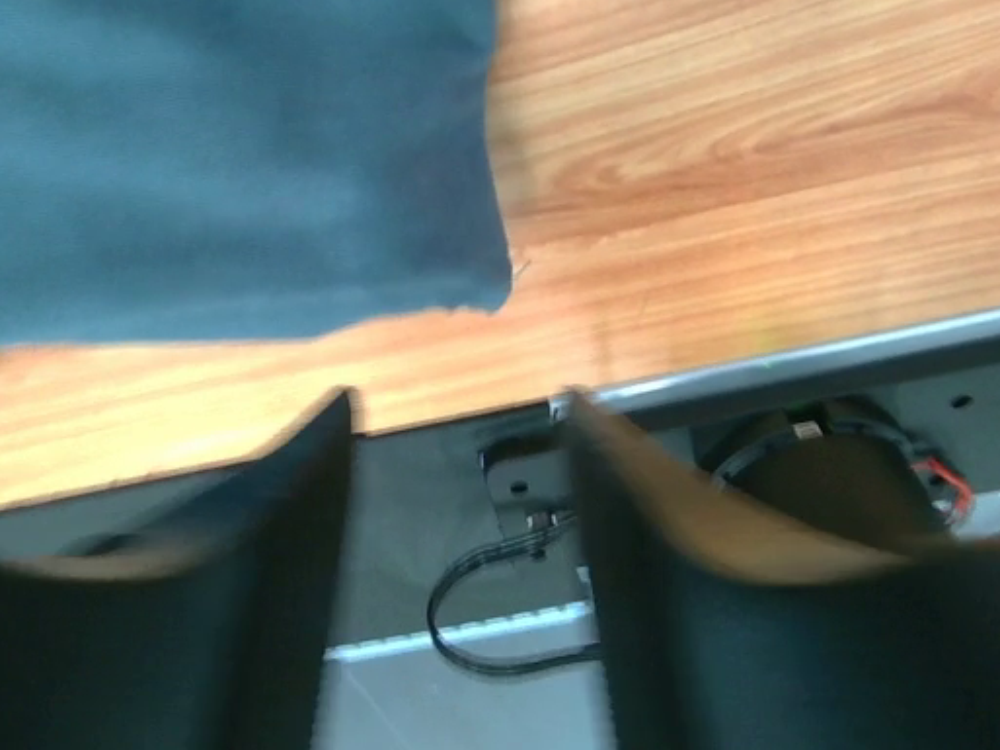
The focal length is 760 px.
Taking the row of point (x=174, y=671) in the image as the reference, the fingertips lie above it.
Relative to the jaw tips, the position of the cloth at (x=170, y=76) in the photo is higher.
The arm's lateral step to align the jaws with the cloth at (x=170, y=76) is 64 millimeters to the left.
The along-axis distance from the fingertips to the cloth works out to 63 millimeters.
